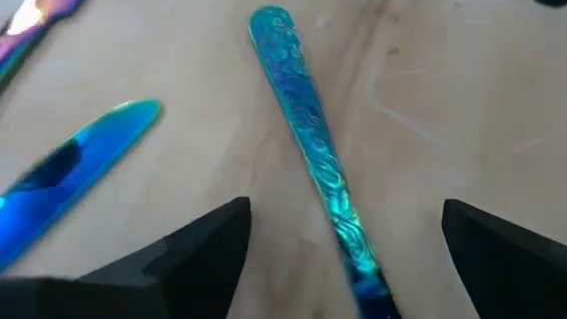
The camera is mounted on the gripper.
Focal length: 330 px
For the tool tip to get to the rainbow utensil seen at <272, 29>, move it 0.03 meters to the left, 0.06 meters up and 0.05 meters forward.
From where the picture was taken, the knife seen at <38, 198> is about 0.11 meters away.
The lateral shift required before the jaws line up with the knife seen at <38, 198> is 0.10 meters to the left.
